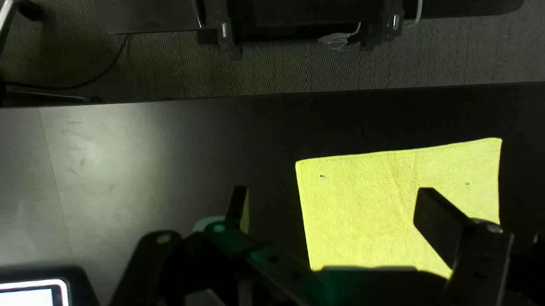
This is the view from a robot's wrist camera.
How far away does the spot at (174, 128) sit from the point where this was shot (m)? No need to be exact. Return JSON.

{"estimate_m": 0.55}

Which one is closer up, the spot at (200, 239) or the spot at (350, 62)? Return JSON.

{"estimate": "spot at (200, 239)"}

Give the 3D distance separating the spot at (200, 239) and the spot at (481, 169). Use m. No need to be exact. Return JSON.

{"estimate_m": 0.60}

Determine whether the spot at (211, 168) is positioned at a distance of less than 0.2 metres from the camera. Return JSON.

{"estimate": false}

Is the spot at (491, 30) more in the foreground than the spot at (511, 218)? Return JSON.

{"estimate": false}

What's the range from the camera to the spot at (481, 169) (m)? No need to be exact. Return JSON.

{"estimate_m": 0.56}

